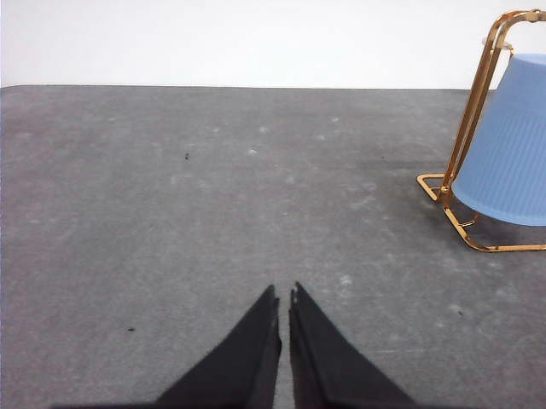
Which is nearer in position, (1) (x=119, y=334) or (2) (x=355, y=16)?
(1) (x=119, y=334)

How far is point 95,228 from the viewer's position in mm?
332

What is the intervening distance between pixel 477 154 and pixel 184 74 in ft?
1.71

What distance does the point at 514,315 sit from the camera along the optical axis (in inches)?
10.57

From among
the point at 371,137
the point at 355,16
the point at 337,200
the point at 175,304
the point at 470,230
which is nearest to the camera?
the point at 175,304

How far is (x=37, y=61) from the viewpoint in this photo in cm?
63.6

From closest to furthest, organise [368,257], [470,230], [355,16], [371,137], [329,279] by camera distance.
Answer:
[329,279] → [368,257] → [470,230] → [371,137] → [355,16]

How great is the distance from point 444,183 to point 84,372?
328 millimetres

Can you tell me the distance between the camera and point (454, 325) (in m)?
0.26

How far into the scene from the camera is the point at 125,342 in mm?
238

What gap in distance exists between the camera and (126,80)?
66.4cm

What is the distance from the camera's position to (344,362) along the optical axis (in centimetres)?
8.1

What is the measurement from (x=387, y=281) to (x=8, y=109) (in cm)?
57.6

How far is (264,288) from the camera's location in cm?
28.1

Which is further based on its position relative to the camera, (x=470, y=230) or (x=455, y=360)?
(x=470, y=230)

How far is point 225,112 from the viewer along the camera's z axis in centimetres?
58.1

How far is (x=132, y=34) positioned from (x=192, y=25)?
0.10 metres

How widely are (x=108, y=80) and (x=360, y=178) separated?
1.587 feet

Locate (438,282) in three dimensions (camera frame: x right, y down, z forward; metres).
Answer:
(0.117, 0.059, 0.293)

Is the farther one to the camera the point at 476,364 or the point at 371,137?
the point at 371,137

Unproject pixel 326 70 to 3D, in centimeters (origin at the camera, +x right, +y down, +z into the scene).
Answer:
(7.4, -23.4, 68.0)

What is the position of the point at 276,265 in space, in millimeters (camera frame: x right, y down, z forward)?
(-6, 48, 301)

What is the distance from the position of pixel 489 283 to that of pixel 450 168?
115mm
